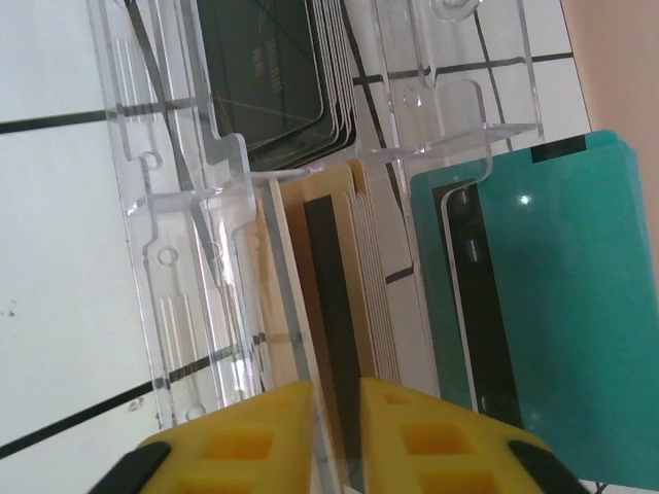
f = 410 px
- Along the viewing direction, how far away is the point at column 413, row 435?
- 7.0 cm.
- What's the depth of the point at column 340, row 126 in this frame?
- 10.5 cm.
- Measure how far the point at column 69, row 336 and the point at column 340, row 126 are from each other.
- 11.5 cm.
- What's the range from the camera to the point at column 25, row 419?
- 13.0 cm.
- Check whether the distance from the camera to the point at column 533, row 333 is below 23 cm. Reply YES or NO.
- YES.
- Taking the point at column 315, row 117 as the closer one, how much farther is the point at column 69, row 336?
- 3.2 cm.
